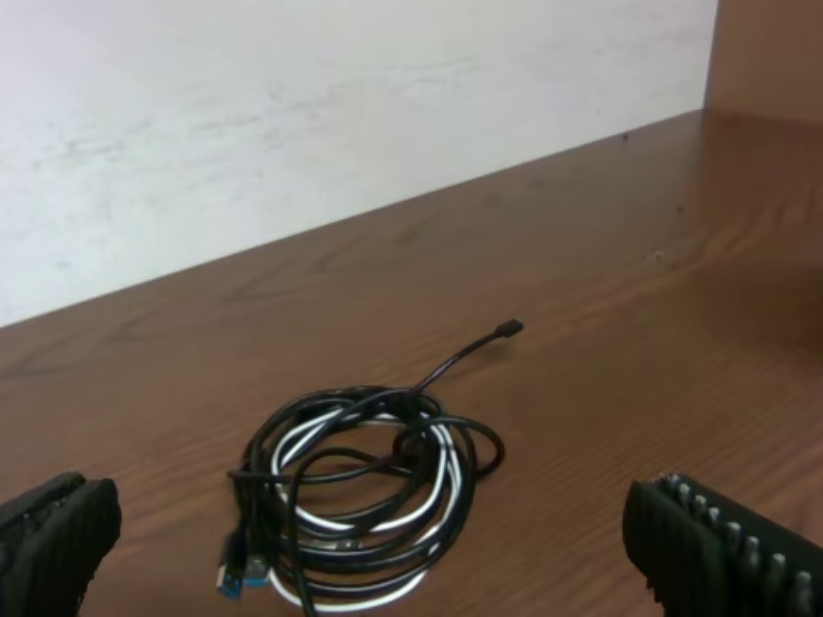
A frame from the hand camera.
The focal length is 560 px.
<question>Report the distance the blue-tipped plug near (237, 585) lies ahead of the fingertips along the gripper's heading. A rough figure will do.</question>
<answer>11cm</answer>
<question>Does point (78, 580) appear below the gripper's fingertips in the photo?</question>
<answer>yes</answer>
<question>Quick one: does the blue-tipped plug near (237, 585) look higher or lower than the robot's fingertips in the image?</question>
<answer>lower</answer>
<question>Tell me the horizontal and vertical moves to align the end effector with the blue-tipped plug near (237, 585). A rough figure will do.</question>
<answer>left: 7cm and down: 17cm</answer>
